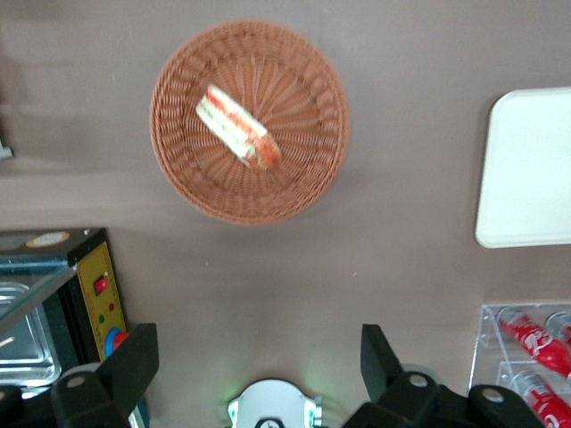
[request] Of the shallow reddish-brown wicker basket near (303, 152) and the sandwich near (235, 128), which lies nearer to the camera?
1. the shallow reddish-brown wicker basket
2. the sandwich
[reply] 2
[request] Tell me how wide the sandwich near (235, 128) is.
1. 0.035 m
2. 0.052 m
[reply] 2
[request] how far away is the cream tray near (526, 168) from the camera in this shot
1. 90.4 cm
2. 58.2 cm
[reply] 2
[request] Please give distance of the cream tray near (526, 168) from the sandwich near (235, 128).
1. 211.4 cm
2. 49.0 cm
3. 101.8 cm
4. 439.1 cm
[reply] 2
